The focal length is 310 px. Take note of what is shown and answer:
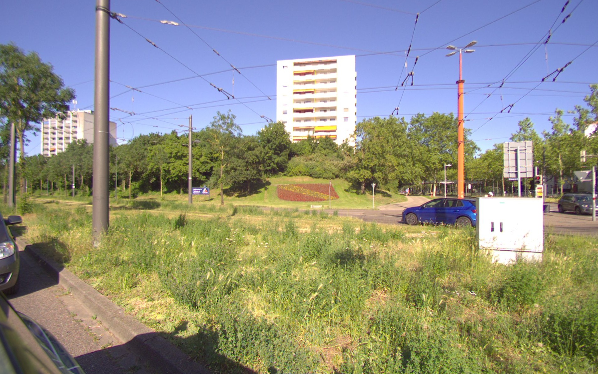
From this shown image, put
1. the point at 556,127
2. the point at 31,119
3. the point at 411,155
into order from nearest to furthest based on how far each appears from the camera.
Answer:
the point at 31,119
the point at 556,127
the point at 411,155

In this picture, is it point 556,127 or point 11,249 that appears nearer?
point 11,249

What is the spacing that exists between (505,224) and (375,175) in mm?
39201

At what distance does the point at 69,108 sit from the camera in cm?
1586

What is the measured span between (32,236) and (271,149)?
44.1m

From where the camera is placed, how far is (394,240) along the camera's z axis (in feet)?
30.2

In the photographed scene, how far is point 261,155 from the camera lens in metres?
44.4

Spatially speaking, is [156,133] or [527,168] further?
[156,133]

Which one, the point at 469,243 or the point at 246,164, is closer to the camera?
the point at 469,243

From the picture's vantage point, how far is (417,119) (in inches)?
2873

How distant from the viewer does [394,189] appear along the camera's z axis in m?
64.7

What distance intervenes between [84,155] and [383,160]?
1867 inches

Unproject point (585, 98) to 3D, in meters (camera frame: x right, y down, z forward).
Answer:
(34.22, -9.93, 36.55)

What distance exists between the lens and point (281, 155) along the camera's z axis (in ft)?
177

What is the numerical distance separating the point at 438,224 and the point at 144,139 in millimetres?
61788

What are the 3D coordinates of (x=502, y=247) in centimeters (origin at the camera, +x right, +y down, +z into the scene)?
(432, 123, 645)

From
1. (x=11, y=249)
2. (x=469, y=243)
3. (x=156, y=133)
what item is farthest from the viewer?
(x=156, y=133)

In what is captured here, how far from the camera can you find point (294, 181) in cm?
5247

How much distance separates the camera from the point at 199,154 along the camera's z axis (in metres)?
54.7

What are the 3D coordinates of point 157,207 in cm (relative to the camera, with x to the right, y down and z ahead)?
(-1076, 163, 2438)

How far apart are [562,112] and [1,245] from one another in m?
59.4

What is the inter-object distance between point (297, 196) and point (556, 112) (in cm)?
3933

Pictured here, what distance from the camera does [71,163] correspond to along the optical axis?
2326 inches
